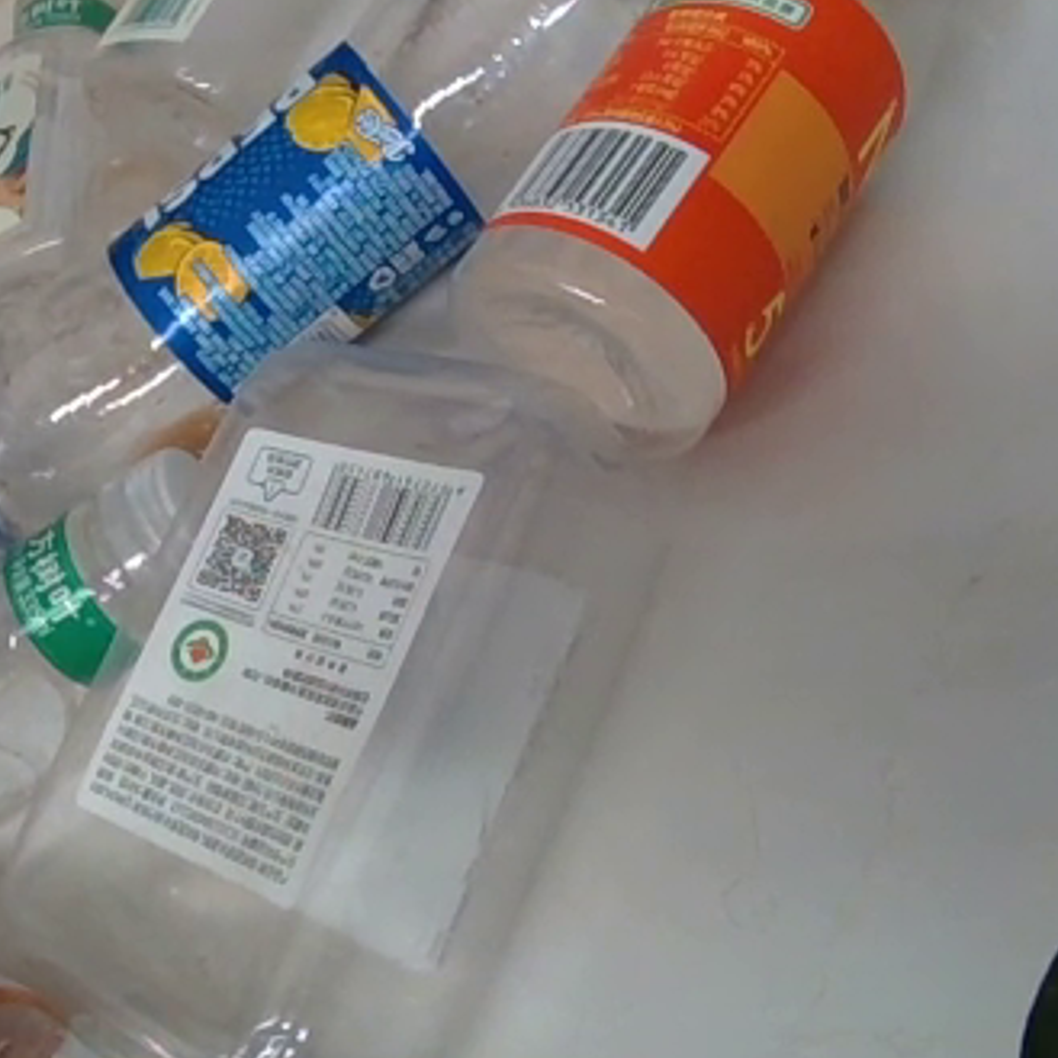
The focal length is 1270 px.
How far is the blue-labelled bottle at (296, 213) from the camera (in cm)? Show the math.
Physical size ≈ 5.3 cm
Endpoints: (239, 139), (378, 320)
Size in pixels = sqrt((378 - 239)^2 + (320 - 139)^2) = 228 px
Depth = focal length * physical size / size in pixels = 1270 * 5.3 / 228 = 29.5 cm
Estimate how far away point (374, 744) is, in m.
0.217
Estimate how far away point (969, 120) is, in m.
0.273
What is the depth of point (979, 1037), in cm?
19.9
